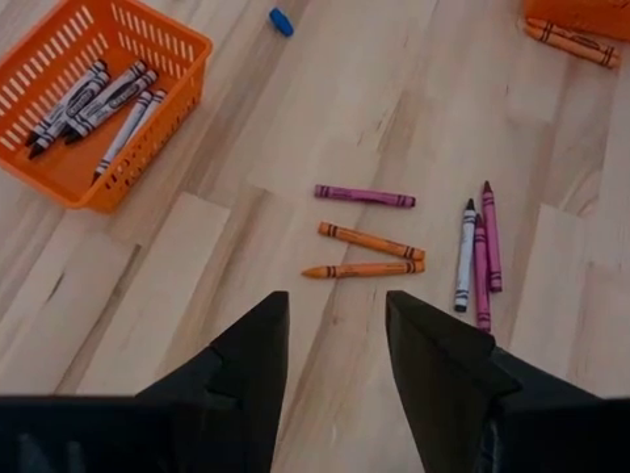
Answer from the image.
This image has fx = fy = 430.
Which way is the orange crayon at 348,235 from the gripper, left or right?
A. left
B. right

B

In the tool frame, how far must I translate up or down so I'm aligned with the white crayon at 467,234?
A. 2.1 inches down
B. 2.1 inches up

A

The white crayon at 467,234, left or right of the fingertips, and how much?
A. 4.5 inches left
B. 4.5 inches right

B

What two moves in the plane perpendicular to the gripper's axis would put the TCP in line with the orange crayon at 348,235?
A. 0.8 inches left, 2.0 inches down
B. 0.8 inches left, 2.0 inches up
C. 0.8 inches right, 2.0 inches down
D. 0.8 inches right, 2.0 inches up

C

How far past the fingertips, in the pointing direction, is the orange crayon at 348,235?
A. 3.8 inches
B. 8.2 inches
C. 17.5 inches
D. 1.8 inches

B

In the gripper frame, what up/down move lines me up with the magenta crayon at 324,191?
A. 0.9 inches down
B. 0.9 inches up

A

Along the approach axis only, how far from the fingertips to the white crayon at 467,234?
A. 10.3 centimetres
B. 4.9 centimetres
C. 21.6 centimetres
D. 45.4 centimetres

C

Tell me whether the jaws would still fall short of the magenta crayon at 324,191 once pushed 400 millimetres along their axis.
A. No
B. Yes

A

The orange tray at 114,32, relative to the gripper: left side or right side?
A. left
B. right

A

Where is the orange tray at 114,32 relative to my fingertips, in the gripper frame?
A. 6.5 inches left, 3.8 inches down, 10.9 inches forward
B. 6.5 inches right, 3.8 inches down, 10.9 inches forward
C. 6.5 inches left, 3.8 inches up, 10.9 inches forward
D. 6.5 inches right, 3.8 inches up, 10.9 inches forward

C

